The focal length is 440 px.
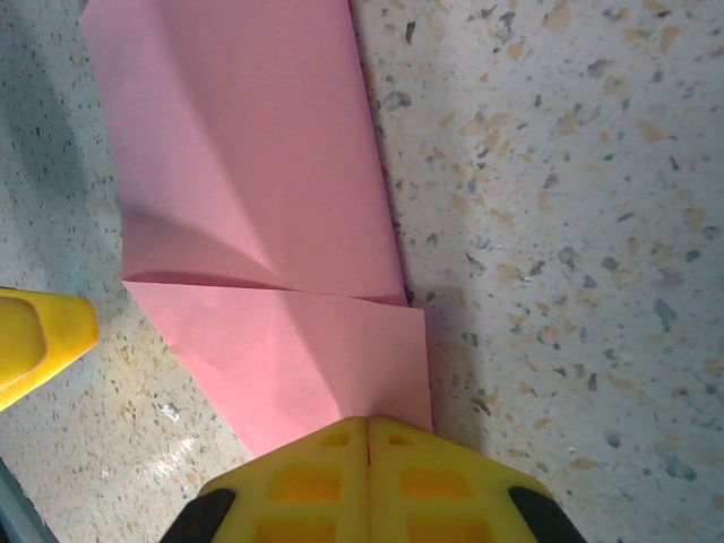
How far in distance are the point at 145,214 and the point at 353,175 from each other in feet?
0.259

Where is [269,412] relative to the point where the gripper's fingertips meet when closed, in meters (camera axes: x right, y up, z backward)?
(-0.025, 0.001, -0.017)

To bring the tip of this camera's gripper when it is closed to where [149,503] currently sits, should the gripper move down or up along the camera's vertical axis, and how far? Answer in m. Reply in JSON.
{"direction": "down", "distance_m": 0.047}

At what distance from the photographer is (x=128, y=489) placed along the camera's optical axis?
166mm

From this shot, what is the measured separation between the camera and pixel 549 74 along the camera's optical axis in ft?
0.221

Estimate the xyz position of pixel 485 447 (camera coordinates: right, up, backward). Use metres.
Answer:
(0.022, -0.031, -0.080)

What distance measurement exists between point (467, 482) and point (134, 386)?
0.130 m

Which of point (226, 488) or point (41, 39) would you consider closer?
point (226, 488)

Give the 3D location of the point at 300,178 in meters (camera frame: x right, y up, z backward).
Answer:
(-0.013, 0.021, -0.093)

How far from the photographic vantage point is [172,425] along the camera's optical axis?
142 mm

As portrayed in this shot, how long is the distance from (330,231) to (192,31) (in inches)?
2.58

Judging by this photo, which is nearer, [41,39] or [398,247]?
[398,247]

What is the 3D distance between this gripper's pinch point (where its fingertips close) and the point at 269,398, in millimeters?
30

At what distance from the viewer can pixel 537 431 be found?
0.245ft

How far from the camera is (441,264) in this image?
0.081 meters

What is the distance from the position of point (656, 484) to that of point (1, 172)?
0.876ft

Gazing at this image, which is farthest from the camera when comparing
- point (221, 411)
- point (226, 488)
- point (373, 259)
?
point (221, 411)

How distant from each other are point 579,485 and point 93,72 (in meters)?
0.178

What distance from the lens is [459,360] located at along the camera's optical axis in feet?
0.267

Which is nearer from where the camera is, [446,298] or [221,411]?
[446,298]

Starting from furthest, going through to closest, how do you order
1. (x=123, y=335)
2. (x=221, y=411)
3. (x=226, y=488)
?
(x=123, y=335)
(x=221, y=411)
(x=226, y=488)

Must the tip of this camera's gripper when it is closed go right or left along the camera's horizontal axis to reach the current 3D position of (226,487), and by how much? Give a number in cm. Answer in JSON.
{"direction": "left", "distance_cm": 2.2}

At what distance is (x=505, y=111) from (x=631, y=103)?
0.018 m

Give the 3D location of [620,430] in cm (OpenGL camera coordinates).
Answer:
(3.9, -2.4, -6.7)

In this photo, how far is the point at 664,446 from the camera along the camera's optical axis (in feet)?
0.211

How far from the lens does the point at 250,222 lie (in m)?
0.104

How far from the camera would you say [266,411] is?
0.111 m
